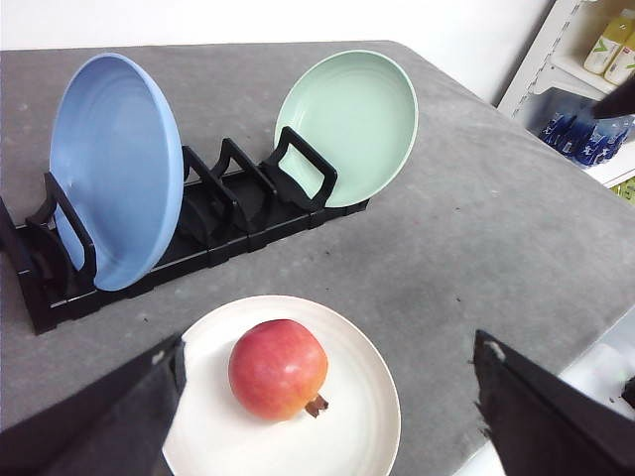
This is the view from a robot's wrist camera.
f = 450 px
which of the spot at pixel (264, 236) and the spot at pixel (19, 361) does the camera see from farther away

spot at pixel (264, 236)

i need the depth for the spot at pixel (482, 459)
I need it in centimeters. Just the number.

41.5

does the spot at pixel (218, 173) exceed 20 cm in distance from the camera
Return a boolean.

True

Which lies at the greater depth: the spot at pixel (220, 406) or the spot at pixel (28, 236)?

spot at pixel (28, 236)

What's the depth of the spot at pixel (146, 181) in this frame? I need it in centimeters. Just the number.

40.2

